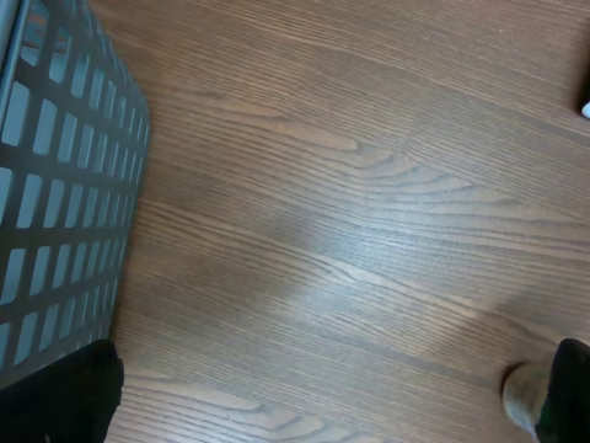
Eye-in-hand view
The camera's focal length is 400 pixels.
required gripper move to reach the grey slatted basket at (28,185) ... 12.9 cm left, 0.9 cm up and 9.6 cm forward.
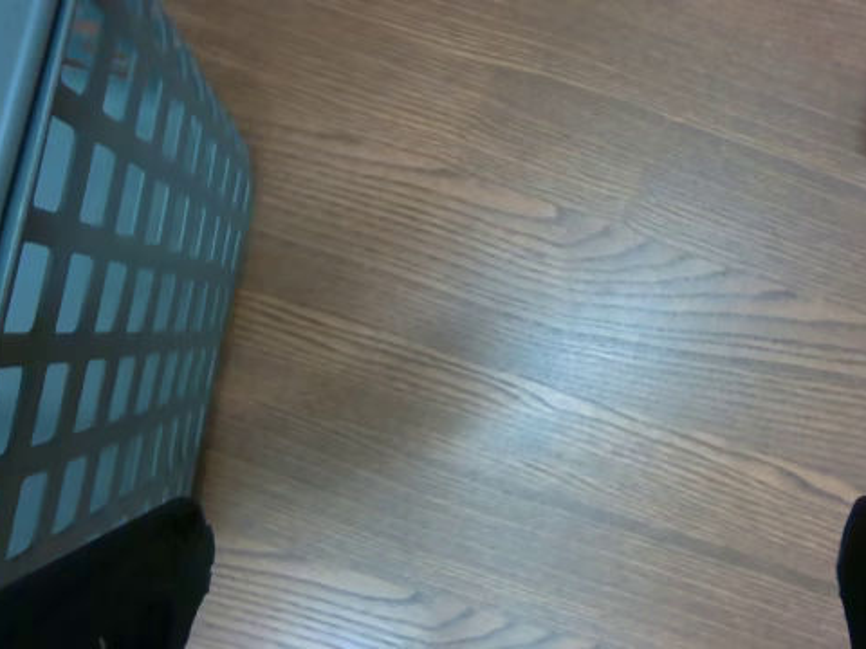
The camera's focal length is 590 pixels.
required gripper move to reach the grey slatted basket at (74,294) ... 13.1 cm left, 0.1 cm up and 9.5 cm forward.
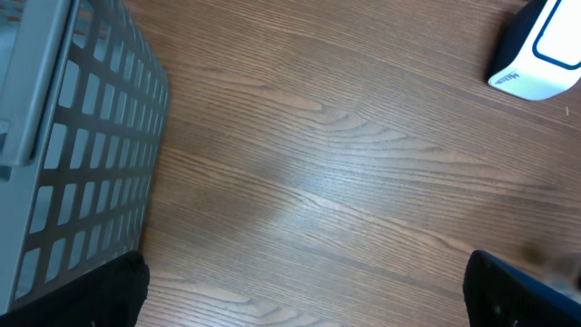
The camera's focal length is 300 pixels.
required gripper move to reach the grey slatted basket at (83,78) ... 12.1 cm left, 4.2 cm up and 10.4 cm forward.
